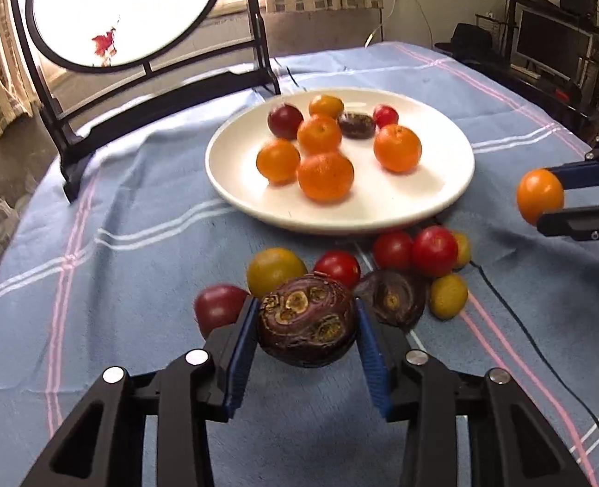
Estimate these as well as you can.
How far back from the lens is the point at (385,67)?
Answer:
483 mm
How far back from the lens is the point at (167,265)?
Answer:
215 mm
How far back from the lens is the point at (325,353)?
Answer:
100 mm
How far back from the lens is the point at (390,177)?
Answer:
245 mm
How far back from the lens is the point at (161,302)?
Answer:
192 mm
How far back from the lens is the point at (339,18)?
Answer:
875 mm
